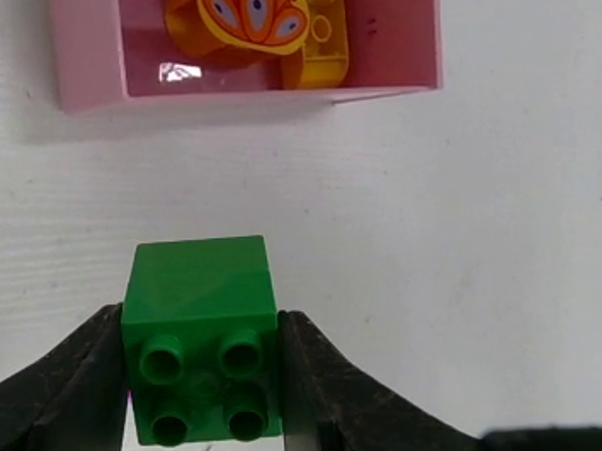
**Question:** What is the distance between the pink tray at (84, 4) and the dark green brick at (198, 298), measured point to point in cm? A rough figure will do. Format: JSON
**Answer:** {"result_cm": 16}

**Question:** how far point (50, 421) from point (373, 70)
I need it in cm. A rough figure will do. Format: JSON
**Answer:** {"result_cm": 31}

**Question:** The pink tray at (84, 4) — depth in cm? A rough figure will do. Format: JSON
**Answer:** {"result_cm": 25}

